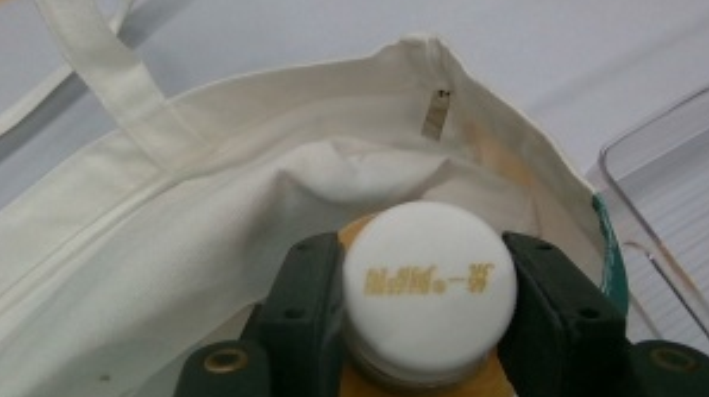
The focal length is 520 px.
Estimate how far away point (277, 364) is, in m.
0.07
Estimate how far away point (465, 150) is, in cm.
20.5
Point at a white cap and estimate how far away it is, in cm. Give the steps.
Location: (429, 269)
Endpoints: (429, 203), (429, 383)
Apparent size = 383 − 203 = 180 px
Real size ≈ 3.2 cm
Depth = focal length × real size / apparent size = 520 × 3.2 / 180 = 9.2 cm
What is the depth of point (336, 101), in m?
0.20
